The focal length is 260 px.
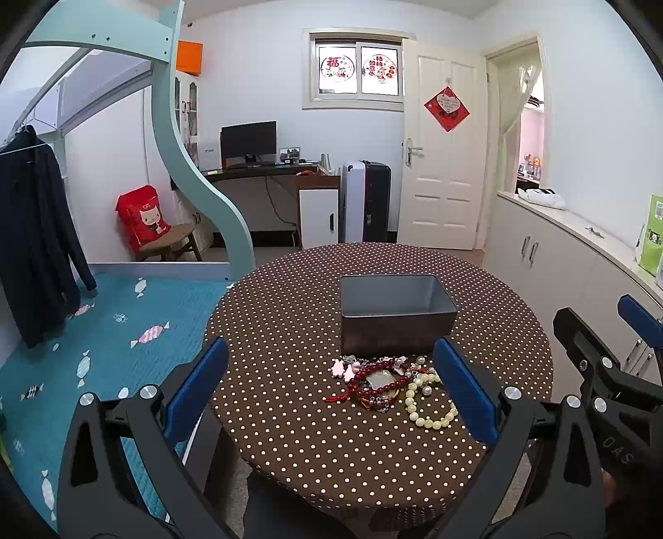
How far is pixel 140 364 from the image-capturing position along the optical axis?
0.57m

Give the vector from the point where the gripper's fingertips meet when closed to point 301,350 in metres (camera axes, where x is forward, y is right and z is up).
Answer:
(0.194, -0.039, -0.076)

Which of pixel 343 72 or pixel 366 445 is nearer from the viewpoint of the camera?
pixel 366 445

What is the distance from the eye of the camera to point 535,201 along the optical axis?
0.99 meters

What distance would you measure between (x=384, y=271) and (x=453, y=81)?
7.360 feet

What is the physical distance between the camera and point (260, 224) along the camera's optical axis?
2.44 m

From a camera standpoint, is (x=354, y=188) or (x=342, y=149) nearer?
(x=354, y=188)

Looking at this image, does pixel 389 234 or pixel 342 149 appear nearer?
pixel 342 149

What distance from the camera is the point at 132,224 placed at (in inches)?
52.91

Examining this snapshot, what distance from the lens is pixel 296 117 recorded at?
77.57 inches

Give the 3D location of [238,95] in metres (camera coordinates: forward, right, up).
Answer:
(1.824, -0.846, 1.568)

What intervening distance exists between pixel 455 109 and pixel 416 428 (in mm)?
2440

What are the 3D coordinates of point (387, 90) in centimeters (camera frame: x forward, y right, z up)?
(193.4, 52.8, 166.3)

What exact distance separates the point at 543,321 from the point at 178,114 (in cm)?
281.0

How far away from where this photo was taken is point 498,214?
1.19 meters

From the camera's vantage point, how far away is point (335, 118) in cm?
198.1

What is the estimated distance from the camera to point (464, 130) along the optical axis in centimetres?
184.5

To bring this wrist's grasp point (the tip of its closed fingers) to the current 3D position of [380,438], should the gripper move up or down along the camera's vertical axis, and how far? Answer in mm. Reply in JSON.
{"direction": "down", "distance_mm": 135}

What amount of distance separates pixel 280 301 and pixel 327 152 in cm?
198.5

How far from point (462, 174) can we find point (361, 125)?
3.383ft

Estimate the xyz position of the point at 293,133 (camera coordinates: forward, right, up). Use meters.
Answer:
(2.024, -0.337, 1.186)

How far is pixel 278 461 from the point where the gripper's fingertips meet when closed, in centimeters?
16.5

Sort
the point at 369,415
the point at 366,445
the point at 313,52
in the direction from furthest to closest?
1. the point at 313,52
2. the point at 369,415
3. the point at 366,445

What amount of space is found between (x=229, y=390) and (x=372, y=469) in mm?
182

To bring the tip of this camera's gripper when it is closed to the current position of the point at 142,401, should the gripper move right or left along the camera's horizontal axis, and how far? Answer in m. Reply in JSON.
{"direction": "left", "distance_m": 0.059}

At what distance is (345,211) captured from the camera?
1.89 meters

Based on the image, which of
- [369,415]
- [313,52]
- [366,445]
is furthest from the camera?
[313,52]
